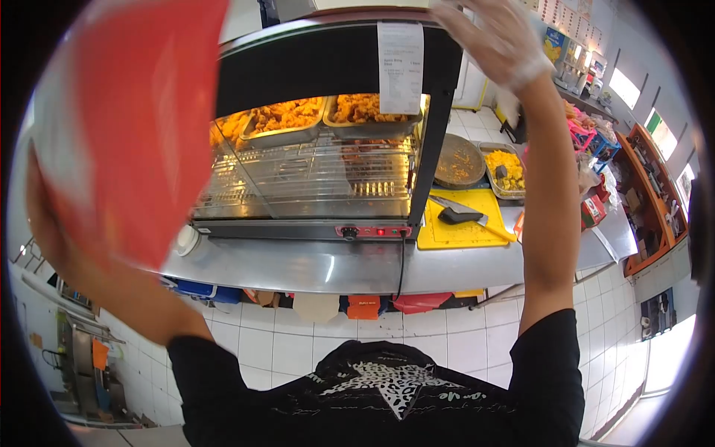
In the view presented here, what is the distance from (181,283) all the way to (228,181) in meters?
0.829

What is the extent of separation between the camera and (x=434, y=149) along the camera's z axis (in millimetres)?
396

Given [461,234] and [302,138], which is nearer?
[302,138]

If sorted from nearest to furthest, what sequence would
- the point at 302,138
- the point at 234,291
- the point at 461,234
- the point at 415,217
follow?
the point at 302,138, the point at 415,217, the point at 461,234, the point at 234,291

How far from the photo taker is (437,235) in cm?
75.4

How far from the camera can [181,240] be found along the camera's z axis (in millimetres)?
803

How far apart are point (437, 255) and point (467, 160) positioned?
433 millimetres

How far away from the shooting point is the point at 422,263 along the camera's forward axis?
0.755 meters

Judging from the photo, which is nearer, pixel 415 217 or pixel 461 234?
pixel 415 217

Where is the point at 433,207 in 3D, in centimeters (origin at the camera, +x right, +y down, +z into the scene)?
(28.0, -7.6, 80.6)

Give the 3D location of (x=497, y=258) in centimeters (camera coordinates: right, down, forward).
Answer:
(51.1, 10.8, 71.2)

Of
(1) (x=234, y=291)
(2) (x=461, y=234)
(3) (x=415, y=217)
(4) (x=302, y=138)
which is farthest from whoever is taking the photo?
(1) (x=234, y=291)

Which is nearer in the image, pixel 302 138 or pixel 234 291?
pixel 302 138

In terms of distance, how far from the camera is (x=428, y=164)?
0.431 meters

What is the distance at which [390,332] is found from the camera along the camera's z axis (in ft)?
4.538

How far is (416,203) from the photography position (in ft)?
1.860

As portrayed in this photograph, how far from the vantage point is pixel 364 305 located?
4.108 ft

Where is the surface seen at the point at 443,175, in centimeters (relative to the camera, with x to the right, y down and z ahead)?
(33.2, -20.1, 81.7)

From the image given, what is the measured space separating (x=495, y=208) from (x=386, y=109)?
2.282ft

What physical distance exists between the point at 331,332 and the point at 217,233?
3.199 ft

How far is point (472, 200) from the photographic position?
0.808m

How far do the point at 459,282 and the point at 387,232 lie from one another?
0.317m

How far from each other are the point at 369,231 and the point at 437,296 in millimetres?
559
